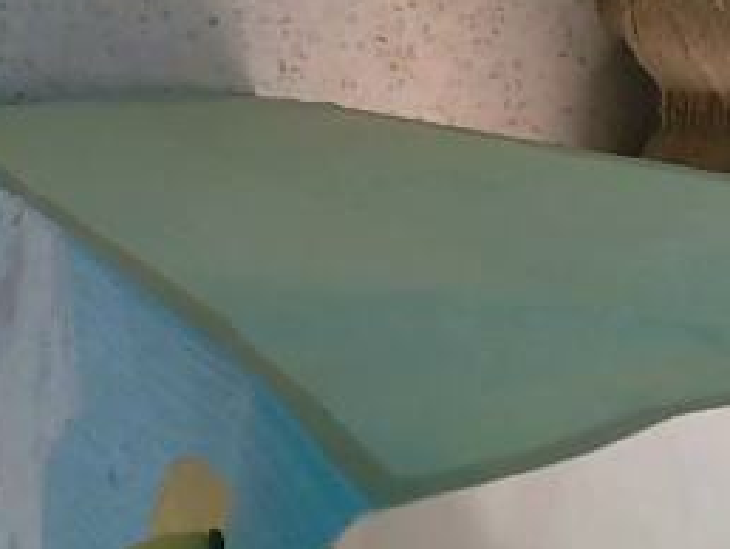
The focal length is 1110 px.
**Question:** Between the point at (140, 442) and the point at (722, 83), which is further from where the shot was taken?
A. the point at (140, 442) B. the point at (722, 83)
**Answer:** B. the point at (722, 83)

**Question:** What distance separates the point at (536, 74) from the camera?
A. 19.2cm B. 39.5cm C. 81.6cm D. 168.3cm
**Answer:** B. 39.5cm

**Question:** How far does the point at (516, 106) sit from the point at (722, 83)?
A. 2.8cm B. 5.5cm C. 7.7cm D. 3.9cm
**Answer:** C. 7.7cm

